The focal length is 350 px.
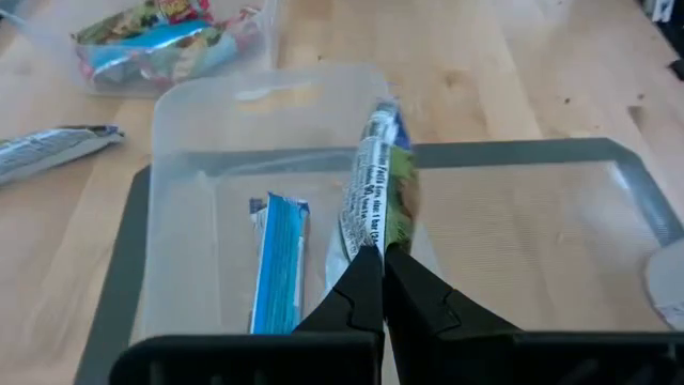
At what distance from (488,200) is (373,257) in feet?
0.682

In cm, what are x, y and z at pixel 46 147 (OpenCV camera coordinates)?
(-22.0, -3.6, 25.2)

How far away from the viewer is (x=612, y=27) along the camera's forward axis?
0.404 m

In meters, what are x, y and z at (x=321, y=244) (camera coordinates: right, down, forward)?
(-0.017, 0.034, 0.249)

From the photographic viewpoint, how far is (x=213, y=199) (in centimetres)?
26.5

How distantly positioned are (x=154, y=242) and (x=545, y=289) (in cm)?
27.7

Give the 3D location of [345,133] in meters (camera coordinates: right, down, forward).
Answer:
(0.001, -0.056, 0.305)

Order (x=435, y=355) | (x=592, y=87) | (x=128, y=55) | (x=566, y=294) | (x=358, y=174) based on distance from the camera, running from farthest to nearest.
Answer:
(x=592, y=87) > (x=128, y=55) > (x=566, y=294) > (x=358, y=174) > (x=435, y=355)

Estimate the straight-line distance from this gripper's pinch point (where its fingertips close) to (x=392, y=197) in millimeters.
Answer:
21

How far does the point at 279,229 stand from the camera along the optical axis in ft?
0.731

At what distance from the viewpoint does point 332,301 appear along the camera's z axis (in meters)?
0.070

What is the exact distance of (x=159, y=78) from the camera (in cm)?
30.4

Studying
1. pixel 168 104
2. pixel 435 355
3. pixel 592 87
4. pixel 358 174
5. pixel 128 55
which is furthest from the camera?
pixel 592 87

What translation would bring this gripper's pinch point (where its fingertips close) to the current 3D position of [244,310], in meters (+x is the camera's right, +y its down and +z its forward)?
(-0.075, 0.055, 0.114)

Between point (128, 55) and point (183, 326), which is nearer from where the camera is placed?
point (183, 326)

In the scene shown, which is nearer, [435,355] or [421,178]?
[435,355]

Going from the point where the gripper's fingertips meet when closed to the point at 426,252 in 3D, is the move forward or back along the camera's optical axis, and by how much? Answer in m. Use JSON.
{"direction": "forward", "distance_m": 0.140}

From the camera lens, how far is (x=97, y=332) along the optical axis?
8.41 inches

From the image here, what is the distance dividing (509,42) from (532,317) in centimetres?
30.1

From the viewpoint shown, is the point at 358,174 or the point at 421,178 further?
the point at 421,178

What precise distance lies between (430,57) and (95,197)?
1.090ft

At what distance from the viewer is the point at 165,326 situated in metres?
0.217

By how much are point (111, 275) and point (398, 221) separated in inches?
8.54

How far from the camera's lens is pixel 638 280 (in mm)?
244

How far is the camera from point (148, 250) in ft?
0.794

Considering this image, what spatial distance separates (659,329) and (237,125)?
35.2cm

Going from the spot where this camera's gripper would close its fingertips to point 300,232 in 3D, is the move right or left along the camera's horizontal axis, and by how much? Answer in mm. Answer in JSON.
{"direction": "left", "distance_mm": 41}
